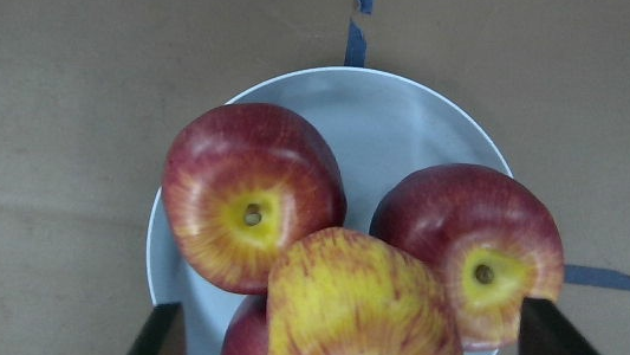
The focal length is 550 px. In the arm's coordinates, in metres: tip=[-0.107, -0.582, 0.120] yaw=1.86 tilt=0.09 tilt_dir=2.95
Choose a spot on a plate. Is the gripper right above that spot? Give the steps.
Plate: at (389, 127)
Where the gripper would land: (349, 315)
Gap right in the picture: about 0.031 m
Gap up in the picture: about 0.049 m
Picture right, in the arm's axes = (cos(yaw), sin(yaw)) = (cos(1.86), sin(1.86)) = (-0.285, 0.958)
Picture up, in the arm's axes = (-sin(yaw), cos(yaw)) = (-0.958, -0.285)
Move = gap right * picture right + gap up * picture up = 0.031 * (-0.285, 0.958) + 0.049 * (-0.958, -0.285) = (-0.056, 0.016) m
Goal = tip + move = (-0.107, -0.582) + (-0.056, 0.016) = (-0.163, -0.566) m
Length of the move = sqrt((-0.056)^2 + 0.016^2) = 0.058 m
Lined up (within 0.02 m)? 0.058 >= 0.02, so no
